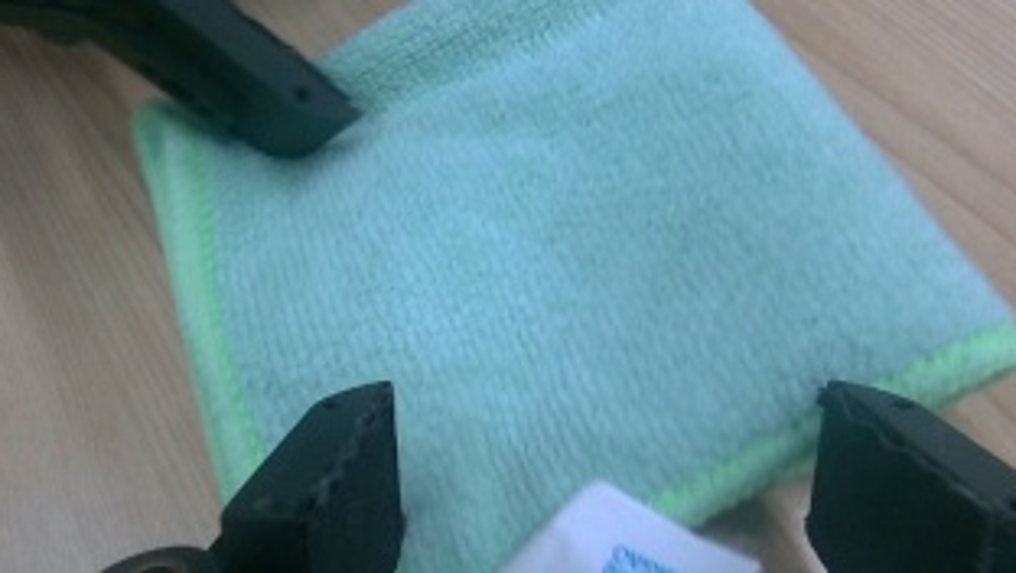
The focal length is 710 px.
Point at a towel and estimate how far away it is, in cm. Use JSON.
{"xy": [607, 242], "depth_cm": 11.9}
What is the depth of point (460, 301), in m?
0.12
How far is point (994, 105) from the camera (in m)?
0.15
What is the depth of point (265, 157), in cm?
14.2
